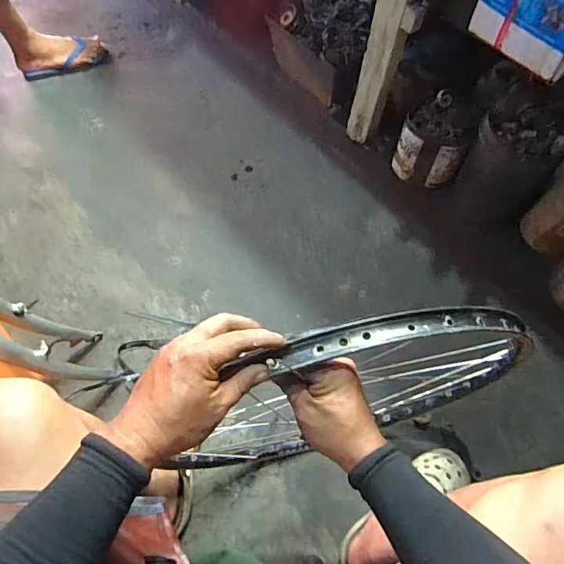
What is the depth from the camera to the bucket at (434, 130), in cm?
110.2
